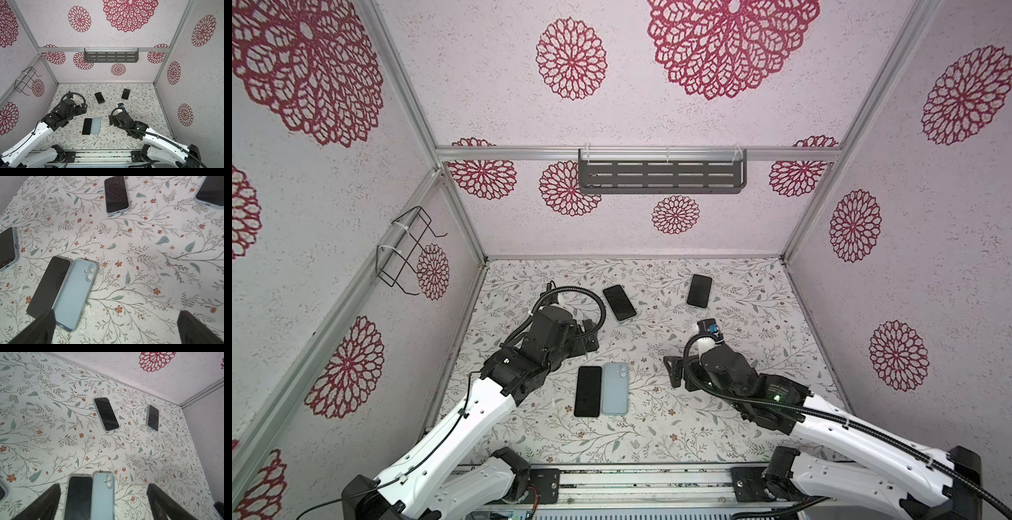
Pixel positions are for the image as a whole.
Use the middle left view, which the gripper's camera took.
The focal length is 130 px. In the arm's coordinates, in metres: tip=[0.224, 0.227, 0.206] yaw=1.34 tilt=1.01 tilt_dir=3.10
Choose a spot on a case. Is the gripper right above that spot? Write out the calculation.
Case: at (74, 292)
Spot straight below the gripper: (143, 320)
Error right in the picture ≈ -0.164 m
Error up in the picture ≈ 0.058 m
Picture right, in the arm's axes = (cos(yaw), sin(yaw)) = (cos(1.34), sin(1.34)) = (0.229, 0.973)
Picture up, in the arm's axes = (-sin(yaw), cos(yaw)) = (-0.973, 0.229)
Move = error right · picture right + error up · picture up = -0.164 · (0.229, 0.973) + 0.058 · (-0.973, 0.229) = (-0.094, -0.146) m
New position = tip + move = (0.224, 0.227) + (-0.094, -0.146) = (0.130, 0.081) m
Distance to move = √((-0.094)² + (-0.146)²) = 0.174 m
Lined up (within 0.02 m)? 0.174 ≥ 0.02, so no
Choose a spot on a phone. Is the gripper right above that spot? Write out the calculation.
Phone: at (49, 286)
Spot straight below the gripper: (143, 320)
Error right in the picture ≈ -0.233 m
Error up in the picture ≈ 0.074 m
Picture right, in the arm's axes = (cos(yaw), sin(yaw)) = (cos(1.34), sin(1.34)) = (0.229, 0.973)
Picture up, in the arm's axes = (-sin(yaw), cos(yaw)) = (-0.973, 0.229)
Move = error right · picture right + error up · picture up = -0.233 · (0.229, 0.973) + 0.074 · (-0.973, 0.229) = (-0.125, -0.210) m
New position = tip + move = (0.224, 0.227) + (-0.125, -0.210) = (0.099, 0.017) m
Distance to move = √((-0.125)² + (-0.210)²) = 0.244 m
Lined up (within 0.02 m)? 0.244 ≥ 0.02, so no
